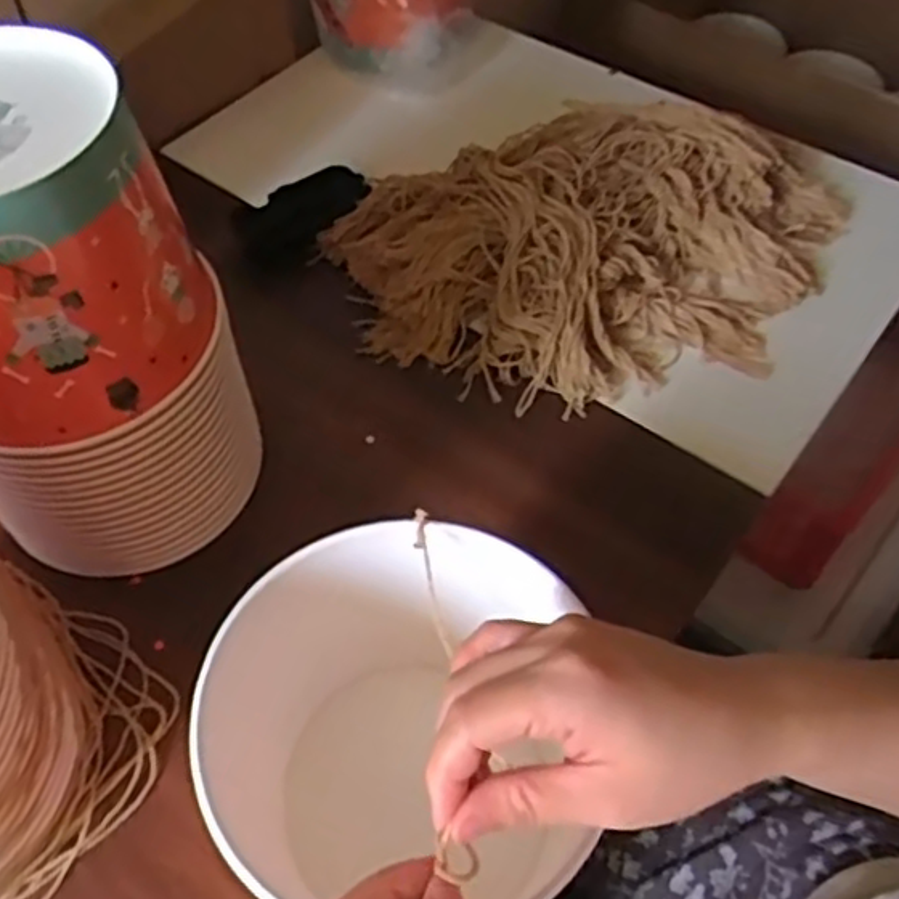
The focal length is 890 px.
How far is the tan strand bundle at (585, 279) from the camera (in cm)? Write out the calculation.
Edges: (366, 302), (850, 205)
Physical span ≈ 35.8 cm
Apparent span = sqrt((850 - 366)^2 + (302 - 205)^2) = 494 px
Distance = focal length * physical span / apparent span = 890 * 35.8 / 494 = 64.5 cm
